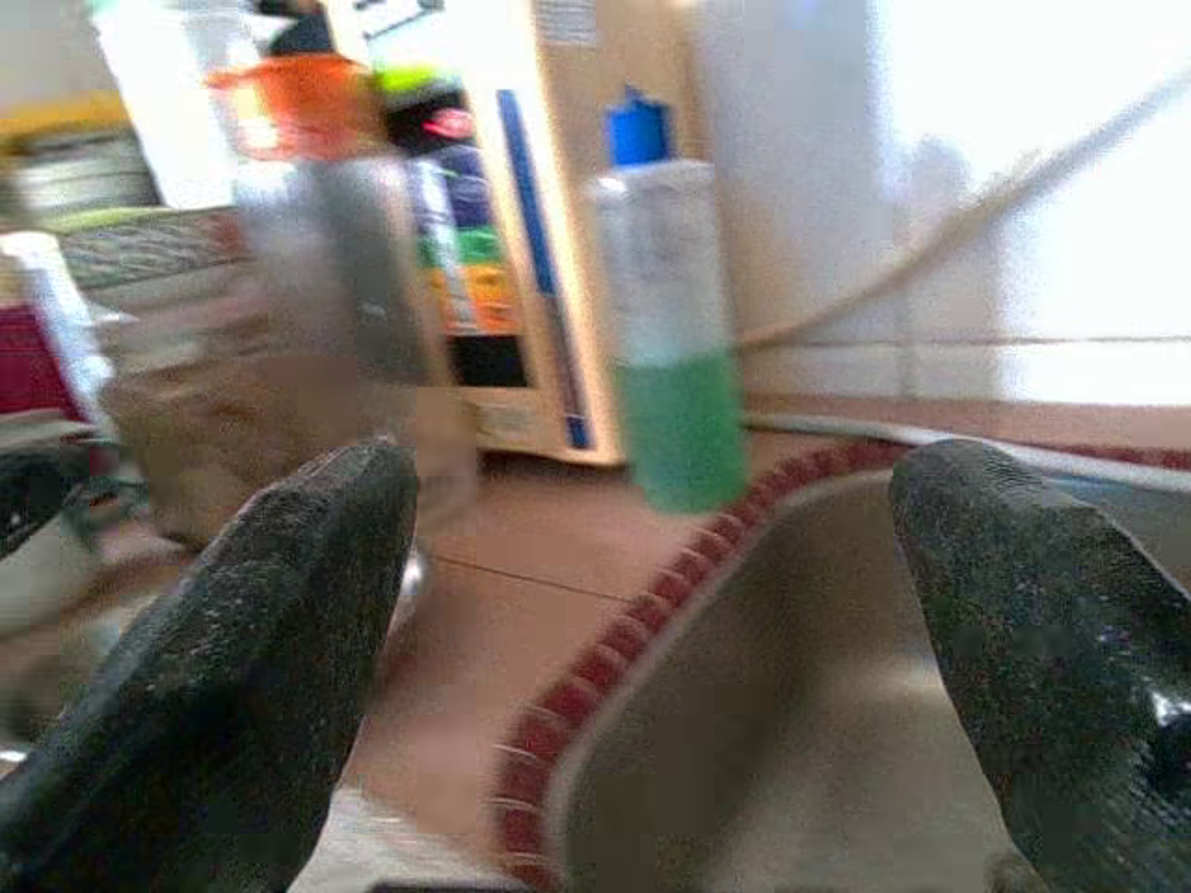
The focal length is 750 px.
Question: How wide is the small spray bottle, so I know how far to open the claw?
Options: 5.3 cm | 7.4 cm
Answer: 5.3 cm

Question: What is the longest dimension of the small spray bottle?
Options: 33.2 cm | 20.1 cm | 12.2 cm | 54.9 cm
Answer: 20.1 cm

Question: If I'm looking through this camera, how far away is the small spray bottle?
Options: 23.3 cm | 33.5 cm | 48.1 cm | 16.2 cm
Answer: 33.5 cm

